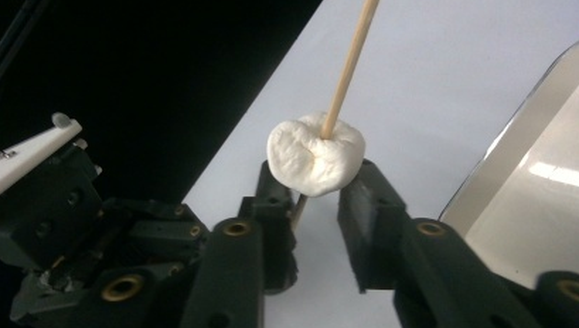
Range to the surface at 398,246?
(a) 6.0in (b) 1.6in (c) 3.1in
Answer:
c
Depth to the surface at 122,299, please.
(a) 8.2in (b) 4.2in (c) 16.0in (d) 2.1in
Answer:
d
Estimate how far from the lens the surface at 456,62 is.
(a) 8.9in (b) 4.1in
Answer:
a
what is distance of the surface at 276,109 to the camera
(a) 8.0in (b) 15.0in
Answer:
b
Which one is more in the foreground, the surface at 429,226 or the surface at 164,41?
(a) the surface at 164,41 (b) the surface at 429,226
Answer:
b
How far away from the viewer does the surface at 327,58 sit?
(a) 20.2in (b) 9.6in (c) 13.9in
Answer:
c
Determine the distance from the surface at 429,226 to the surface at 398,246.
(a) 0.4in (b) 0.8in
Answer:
a
